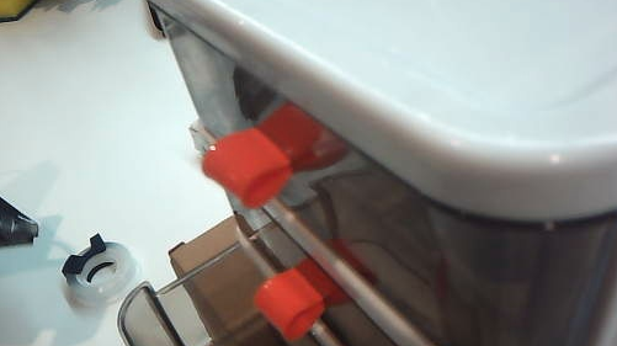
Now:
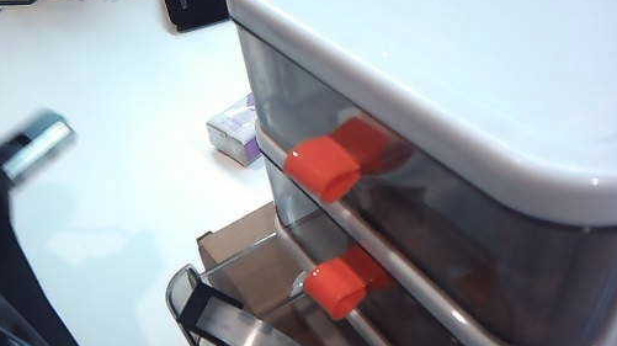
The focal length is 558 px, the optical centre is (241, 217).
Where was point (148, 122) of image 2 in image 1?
[133, 132]
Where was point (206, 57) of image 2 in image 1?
hidden
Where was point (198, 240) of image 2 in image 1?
[170, 252]
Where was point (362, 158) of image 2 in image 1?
[292, 151]
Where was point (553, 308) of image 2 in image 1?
[522, 328]
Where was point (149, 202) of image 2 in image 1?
[133, 214]
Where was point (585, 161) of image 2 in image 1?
[534, 134]
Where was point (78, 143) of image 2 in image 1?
[62, 157]
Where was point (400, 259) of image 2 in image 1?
[348, 268]
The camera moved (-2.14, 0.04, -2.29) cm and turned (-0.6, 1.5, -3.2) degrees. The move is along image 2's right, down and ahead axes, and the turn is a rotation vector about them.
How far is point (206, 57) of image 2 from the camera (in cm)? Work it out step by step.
Same point in image 1: hidden, so can't triangulate
Depth ≈ 64.2 cm
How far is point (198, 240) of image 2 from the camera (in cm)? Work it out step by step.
Same point in image 1: (170, 252)
Lens distortion: small
With the camera's turn undone = (170, 252) rotated by (0.6, -1.5, 3.2) degrees = (153, 242)
Shift in x = 153 − 198 = -45 px
Pixels from centre = 153 − 241 = -88 px
Depth = (focal length × move right − pixels from centre × move ahead) / shift = (558 × (-2.14) − (-88) × (-2.29)) / (-45) = (-1194.12 − 201.52) / (-45) = -1395.64 / (-45) = 31.0 cm
